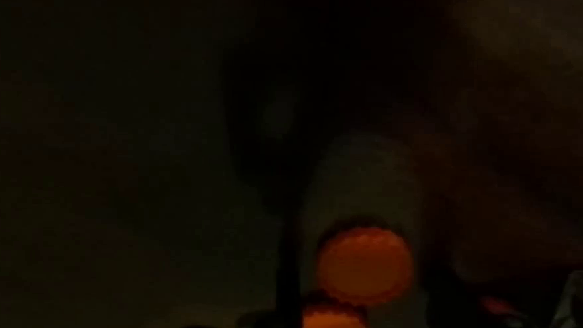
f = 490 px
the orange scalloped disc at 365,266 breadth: 3.0 cm
